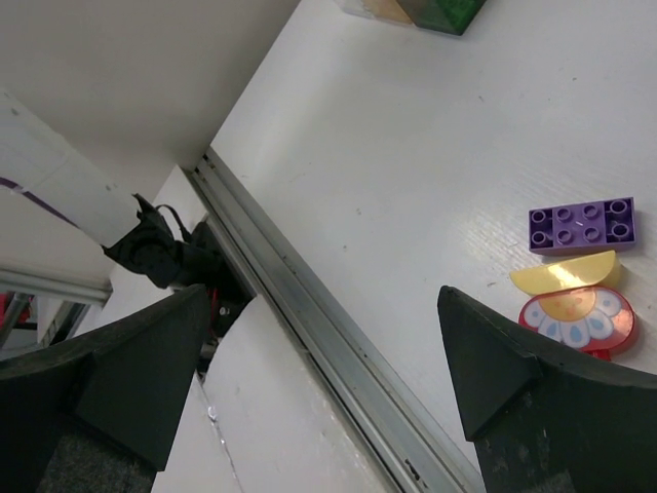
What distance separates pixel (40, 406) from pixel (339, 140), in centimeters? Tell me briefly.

About 45.1 cm apart.

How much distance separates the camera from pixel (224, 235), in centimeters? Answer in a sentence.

I'd estimate 58.5 cm.

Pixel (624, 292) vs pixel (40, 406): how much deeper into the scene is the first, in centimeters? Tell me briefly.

by 19.1 cm

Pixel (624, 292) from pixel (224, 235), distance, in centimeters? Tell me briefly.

roughly 48.2 cm

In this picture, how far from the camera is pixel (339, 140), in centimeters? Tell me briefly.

Approximately 48.8 cm.

